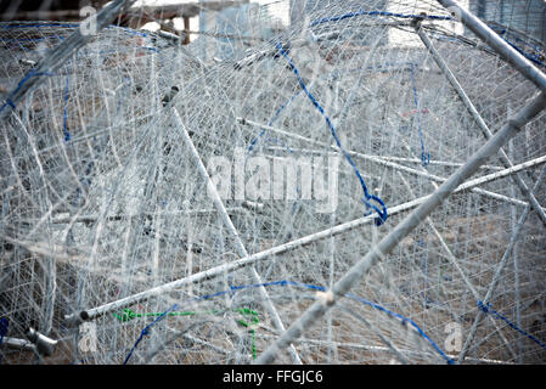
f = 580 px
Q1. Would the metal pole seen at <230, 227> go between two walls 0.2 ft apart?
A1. yes

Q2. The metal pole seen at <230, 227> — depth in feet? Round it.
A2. about 5 ft

